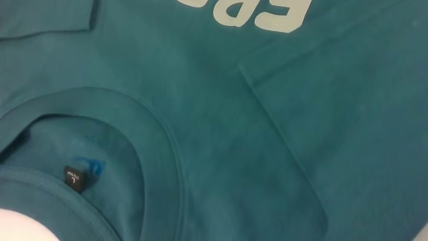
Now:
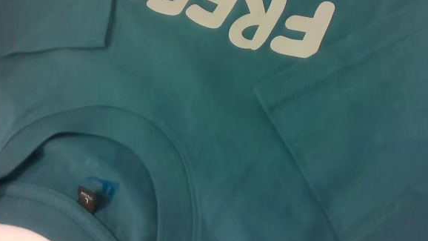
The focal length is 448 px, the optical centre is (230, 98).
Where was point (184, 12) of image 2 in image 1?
out of view
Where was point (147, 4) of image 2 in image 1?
out of view
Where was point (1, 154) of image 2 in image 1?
out of view
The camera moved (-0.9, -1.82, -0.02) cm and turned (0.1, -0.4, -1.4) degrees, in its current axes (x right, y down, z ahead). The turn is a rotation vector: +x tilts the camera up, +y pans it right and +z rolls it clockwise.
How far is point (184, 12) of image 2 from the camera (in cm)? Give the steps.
Same point in image 1: out of view, so can't triangulate
Estimated depth ≈ 40.6 cm
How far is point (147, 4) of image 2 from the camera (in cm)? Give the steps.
Same point in image 1: out of view, so can't triangulate
Estimated depth ≈ 41.9 cm
